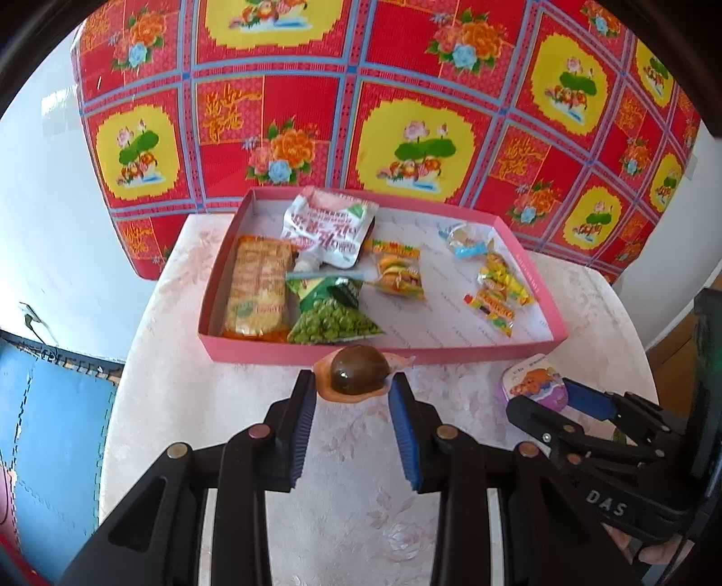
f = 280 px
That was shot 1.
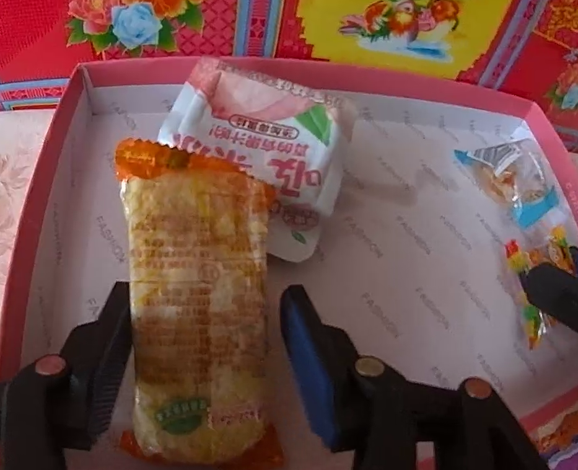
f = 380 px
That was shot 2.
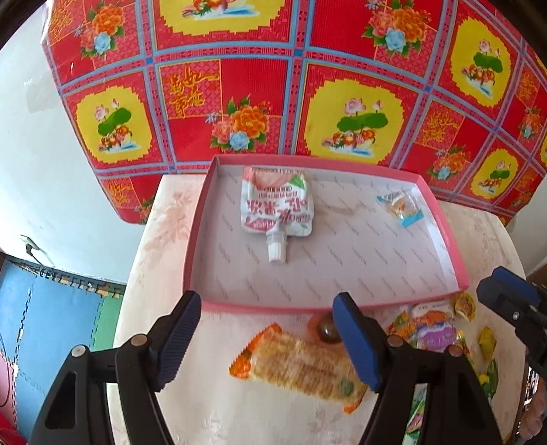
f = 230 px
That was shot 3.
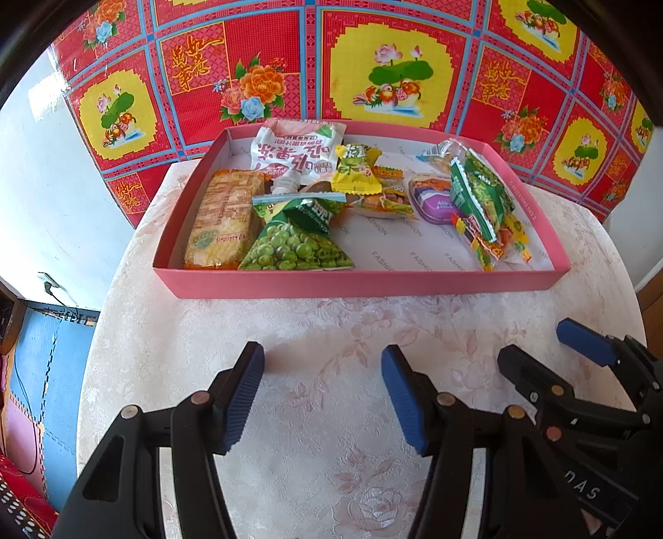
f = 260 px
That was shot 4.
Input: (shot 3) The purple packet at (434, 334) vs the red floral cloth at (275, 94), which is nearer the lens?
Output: The nearer to the camera, of the purple packet at (434, 334) and the red floral cloth at (275, 94), is the purple packet.
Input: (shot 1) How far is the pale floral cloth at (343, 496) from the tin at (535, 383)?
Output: The actual distance between the pale floral cloth at (343, 496) and the tin at (535, 383) is close to 0.140 meters.
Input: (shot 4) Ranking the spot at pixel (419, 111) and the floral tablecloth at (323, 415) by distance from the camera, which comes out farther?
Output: Between the spot at pixel (419, 111) and the floral tablecloth at (323, 415), the object deeper in the scene is the spot at pixel (419, 111).
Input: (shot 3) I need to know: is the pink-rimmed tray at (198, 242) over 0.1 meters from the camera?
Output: yes
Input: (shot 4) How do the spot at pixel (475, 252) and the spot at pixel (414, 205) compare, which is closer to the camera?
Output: The nearer to the camera, of the spot at pixel (475, 252) and the spot at pixel (414, 205), is the spot at pixel (475, 252).
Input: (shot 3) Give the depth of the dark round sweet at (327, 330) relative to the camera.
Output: The camera is separated from the dark round sweet at (327, 330) by 0.156 meters.
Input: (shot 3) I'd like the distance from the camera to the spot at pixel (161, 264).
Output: The distance from the camera to the spot at pixel (161, 264) is 0.189 meters.
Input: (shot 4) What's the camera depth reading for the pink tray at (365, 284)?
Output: The pink tray at (365, 284) sits 0.124 meters from the camera.
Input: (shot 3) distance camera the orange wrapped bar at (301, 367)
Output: The distance from the camera to the orange wrapped bar at (301, 367) is 0.130 meters.
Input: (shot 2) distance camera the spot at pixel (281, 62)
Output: Along the camera's viewing axis, the spot at pixel (281, 62) is 0.165 meters out.
